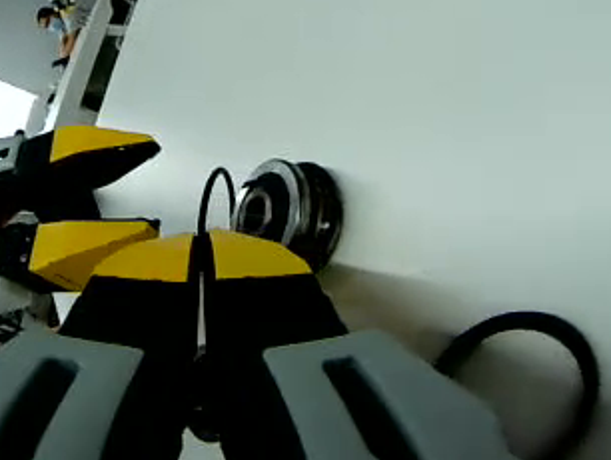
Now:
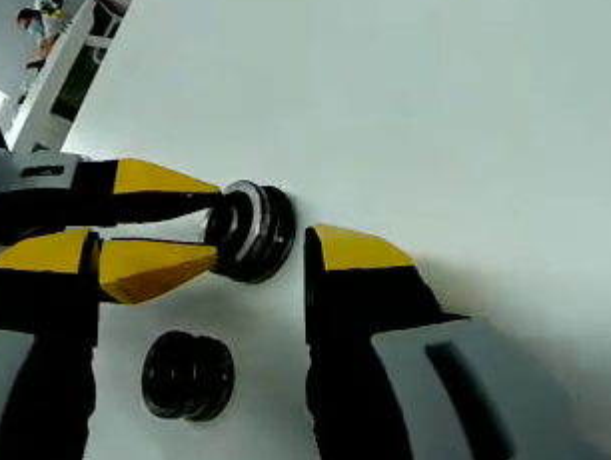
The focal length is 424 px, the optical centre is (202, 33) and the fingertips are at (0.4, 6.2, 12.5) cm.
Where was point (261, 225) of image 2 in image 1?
[301, 211]
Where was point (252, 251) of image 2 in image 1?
[295, 240]
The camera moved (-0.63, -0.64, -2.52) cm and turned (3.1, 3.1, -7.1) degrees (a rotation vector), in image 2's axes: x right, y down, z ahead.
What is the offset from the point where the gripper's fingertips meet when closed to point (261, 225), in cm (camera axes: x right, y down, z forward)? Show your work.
In image 1: (301, 211)
Lens distortion: too large to triangulate
Depth by eye ≈ 14.6 cm
Right of the camera ≈ 2.2 cm
Down from the camera ≈ 7.1 cm
From the fingertips = (right, down, depth) - fingertips = (2.2, 7.1, 14.6) - (0.4, 6.2, 12.5) = (1.8, 0.9, 2.1) cm
Between the fingers? no
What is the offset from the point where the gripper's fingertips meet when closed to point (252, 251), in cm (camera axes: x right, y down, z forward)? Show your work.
In image 1: (295, 240)
Lens distortion: too large to triangulate
Depth by eye ≈ 14.3 cm
Right of the camera ≈ 1.9 cm
Down from the camera ≈ 8.1 cm
From the fingertips = (right, down, depth) - fingertips = (1.9, 8.1, 14.3) - (0.4, 6.2, 12.5) = (1.5, 1.9, 1.8) cm
Between the fingers? no
